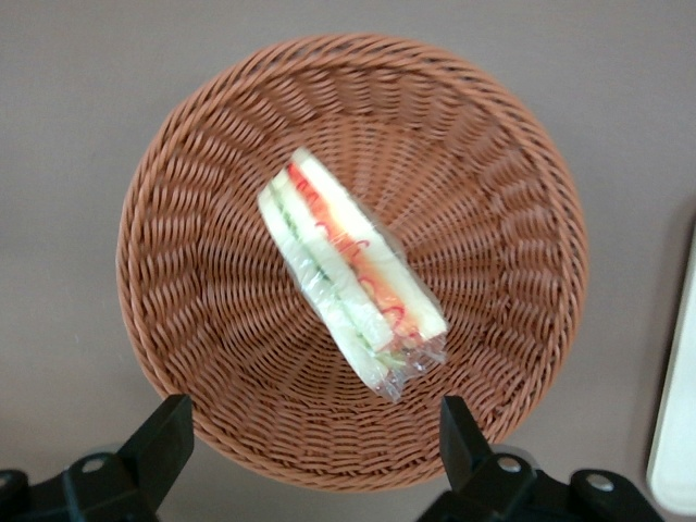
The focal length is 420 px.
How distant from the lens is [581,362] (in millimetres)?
330

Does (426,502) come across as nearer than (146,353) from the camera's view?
No

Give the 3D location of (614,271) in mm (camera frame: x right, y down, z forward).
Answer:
(199, 4, 316)

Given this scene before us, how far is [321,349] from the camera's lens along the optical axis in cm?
31.5

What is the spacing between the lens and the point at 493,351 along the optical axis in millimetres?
302

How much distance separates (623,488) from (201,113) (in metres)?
0.248

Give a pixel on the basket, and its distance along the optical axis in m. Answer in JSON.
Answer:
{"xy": [195, 216], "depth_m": 0.288}

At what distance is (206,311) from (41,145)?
0.165 metres

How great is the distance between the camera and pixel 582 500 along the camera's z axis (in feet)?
0.298

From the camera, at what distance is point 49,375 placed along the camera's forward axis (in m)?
0.332

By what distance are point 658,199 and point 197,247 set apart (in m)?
0.336

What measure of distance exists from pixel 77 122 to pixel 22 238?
3.82 inches

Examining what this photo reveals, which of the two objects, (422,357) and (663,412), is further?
(663,412)

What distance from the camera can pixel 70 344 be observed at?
1.073 ft

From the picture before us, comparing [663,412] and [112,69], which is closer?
[112,69]

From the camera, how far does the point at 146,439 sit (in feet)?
0.383

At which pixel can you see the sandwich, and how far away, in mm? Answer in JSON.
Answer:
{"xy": [348, 272], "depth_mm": 215}

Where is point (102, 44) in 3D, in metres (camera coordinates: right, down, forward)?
(-0.169, -0.151, 0.285)

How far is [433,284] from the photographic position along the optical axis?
306 mm
